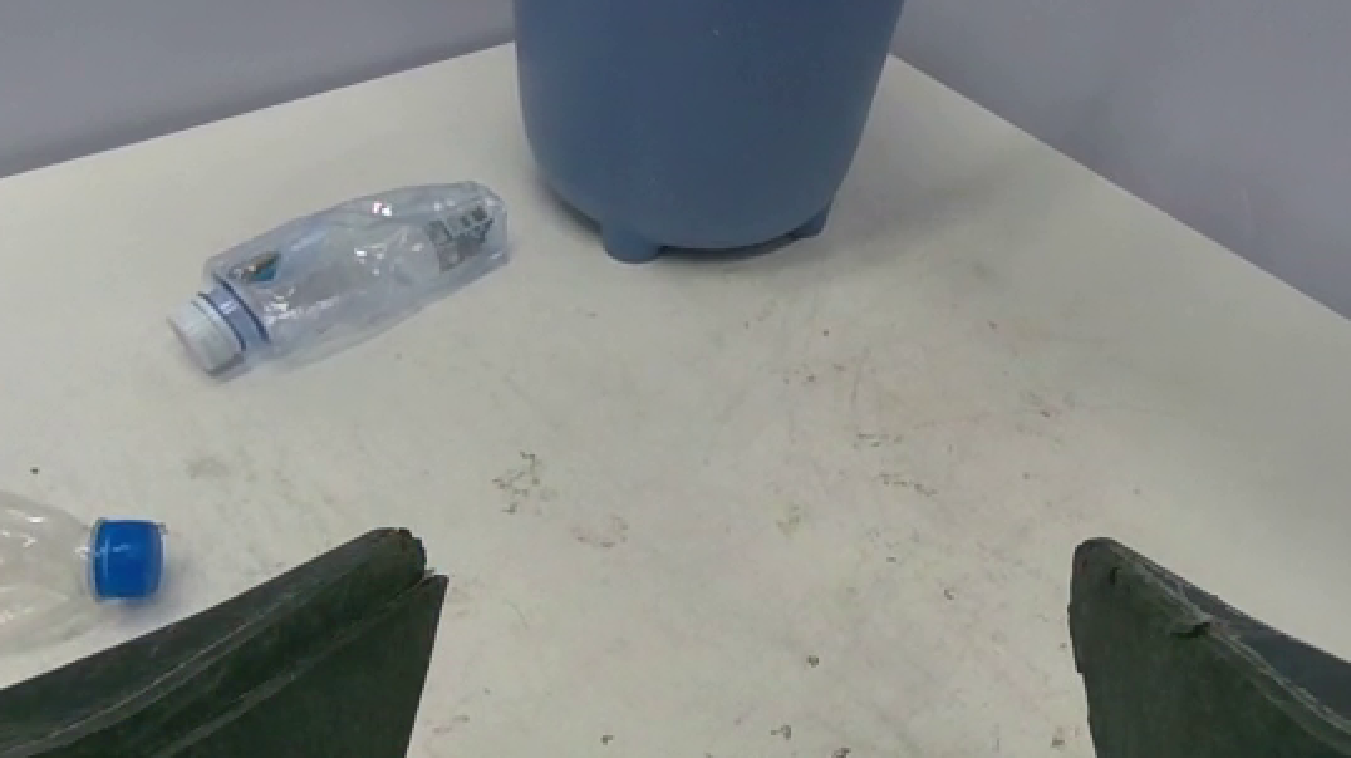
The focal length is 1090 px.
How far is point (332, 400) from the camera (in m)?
0.52
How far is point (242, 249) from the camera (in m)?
0.52
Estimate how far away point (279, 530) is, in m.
0.47
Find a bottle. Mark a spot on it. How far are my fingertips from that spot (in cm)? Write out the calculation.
Where the fingertips would meet: pixel (745, 556), depth ≈ 14.9 cm
Bottle: pixel (332, 274), depth ≈ 54.5 cm
Forward = object depth - fingertip depth = 54.5 - 14.9 = 39.6 cm
Right of the fingertips ≈ -22.1 cm
Down from the fingertips ≈ -9.6 cm
Straight-line distance = √(forward² + right² + down²) = √(39.6² + (-22.1)² + (-9.6)²) = 46.4 cm
